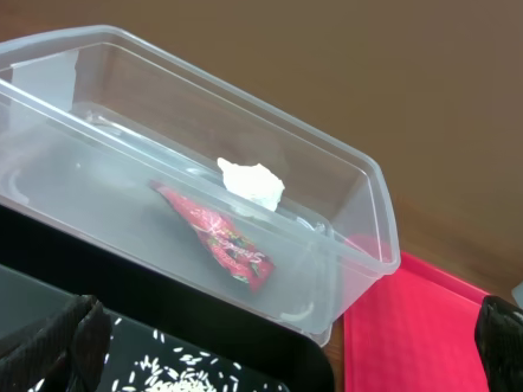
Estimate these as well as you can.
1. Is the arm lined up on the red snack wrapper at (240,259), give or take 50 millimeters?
Nope.
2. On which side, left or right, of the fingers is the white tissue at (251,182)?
Left.
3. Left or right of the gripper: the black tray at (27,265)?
Left.
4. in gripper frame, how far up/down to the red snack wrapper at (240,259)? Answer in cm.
10.4 centimeters down.
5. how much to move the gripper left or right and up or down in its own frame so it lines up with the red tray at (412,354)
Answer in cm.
10.9 centimeters right, 22.6 centimeters down.
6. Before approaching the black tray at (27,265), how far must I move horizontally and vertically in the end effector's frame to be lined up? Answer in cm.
17.0 centimeters left, 8.5 centimeters down.
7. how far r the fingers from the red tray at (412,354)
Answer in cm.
About 30.5 centimeters.
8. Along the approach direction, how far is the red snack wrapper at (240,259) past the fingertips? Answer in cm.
About 15.5 centimeters.
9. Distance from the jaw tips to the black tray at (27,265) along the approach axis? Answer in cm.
About 12.4 centimeters.
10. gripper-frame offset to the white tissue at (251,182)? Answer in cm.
4.1 centimeters left, 9.7 centimeters down, 26.6 centimeters forward.
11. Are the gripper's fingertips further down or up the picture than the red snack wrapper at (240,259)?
Down.
